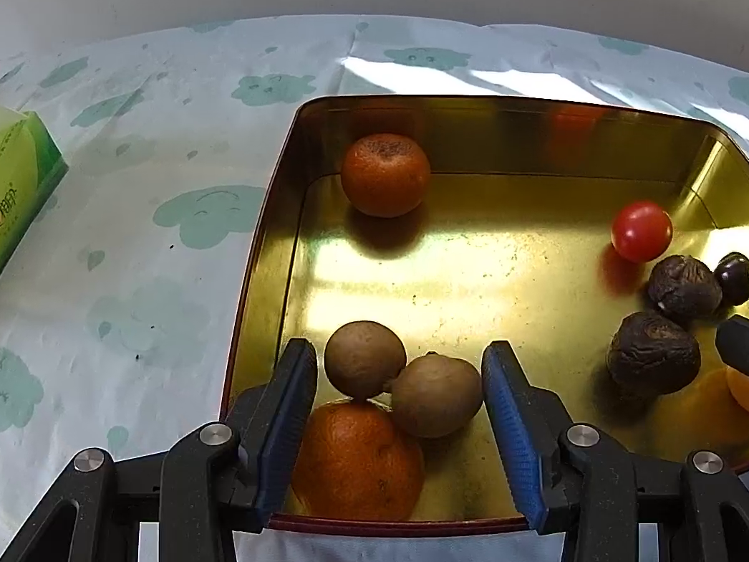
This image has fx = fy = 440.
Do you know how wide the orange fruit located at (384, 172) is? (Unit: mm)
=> 41 millimeters, roughly.
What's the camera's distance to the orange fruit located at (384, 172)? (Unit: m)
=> Roughly 0.195 meters.
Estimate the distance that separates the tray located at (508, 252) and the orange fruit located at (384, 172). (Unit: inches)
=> My estimate is 2.7 inches.
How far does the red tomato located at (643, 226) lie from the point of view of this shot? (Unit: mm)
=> Close to 178 millimeters.
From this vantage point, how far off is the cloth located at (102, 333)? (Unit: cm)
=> Around 16.6 centimeters.
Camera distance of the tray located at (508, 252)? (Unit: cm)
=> It's roughly 20.1 centimeters from the lens.
